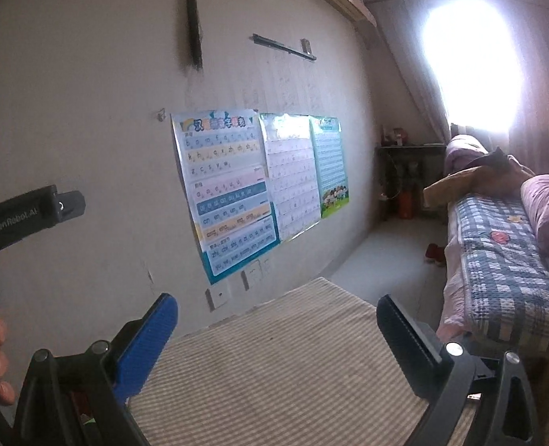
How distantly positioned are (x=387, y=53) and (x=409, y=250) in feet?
6.921

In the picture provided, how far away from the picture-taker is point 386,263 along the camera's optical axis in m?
1.536

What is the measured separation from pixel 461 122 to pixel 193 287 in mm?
2761

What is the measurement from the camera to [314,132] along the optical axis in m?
1.289

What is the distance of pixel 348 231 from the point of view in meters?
1.705

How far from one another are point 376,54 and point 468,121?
4.053 ft

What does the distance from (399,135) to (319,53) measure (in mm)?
1381

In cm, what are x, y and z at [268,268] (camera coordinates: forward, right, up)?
(106.2, -2.6, -19.7)

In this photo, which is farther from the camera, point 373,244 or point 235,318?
point 373,244

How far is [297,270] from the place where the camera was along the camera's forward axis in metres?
1.233

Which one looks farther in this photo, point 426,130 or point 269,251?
point 426,130

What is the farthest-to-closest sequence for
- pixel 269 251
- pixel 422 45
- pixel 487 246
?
pixel 422 45 → pixel 269 251 → pixel 487 246

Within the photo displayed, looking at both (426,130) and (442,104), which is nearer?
(442,104)

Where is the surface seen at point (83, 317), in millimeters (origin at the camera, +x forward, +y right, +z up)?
(480, -525, -255)

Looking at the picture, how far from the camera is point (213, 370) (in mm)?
389

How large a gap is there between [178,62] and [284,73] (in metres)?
0.601

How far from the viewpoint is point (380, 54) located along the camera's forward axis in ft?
6.736

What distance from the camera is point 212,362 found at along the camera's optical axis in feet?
1.342

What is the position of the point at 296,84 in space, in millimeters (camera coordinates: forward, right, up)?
(1143, 112, 730)

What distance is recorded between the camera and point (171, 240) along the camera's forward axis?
70.7 centimetres

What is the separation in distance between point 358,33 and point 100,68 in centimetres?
264.7

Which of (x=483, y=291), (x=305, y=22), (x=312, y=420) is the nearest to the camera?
(x=312, y=420)

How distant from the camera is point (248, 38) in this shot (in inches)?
33.91
